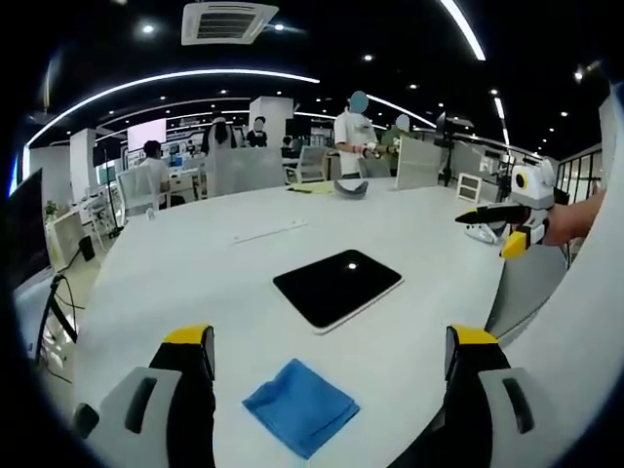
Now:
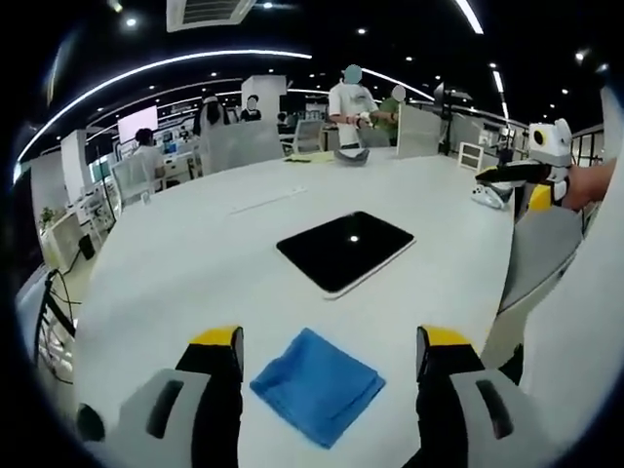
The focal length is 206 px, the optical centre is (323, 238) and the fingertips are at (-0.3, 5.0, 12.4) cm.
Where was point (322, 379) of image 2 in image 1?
[305, 402]
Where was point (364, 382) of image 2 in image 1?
[340, 408]
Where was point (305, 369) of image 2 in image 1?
[291, 393]
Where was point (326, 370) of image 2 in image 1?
[309, 395]
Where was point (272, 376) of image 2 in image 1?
[263, 397]
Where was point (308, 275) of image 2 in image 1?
[300, 311]
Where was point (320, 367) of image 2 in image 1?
[304, 392]
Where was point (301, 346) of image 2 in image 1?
[290, 373]
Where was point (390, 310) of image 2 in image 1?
[373, 346]
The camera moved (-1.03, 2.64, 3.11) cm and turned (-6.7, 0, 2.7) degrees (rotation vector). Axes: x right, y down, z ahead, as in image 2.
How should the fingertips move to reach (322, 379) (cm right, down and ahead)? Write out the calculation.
Match in image 1: (305, 402)
Lens distortion: too large to triangulate
Depth ≈ 16.0 cm
Right of the camera ≈ -0.2 cm
Down from the camera ≈ 13.2 cm
From the fingertips = (right, down, depth) - fingertips = (-0.2, 13.2, 16.0) - (-0.3, 5.0, 12.4) = (0.1, 8.2, 3.6) cm
Between the fingers? no
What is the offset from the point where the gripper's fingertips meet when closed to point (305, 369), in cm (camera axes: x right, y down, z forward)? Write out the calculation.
Match in image 1: (291, 393)
Lens distortion: too large to triangulate
Depth ≈ 16.9 cm
Right of the camera ≈ -1.8 cm
Down from the camera ≈ 12.6 cm
From the fingertips = (right, down, depth) - fingertips = (-1.8, 12.6, 16.9) - (-0.3, 5.0, 12.4) = (-1.5, 7.6, 4.5) cm
Between the fingers? no
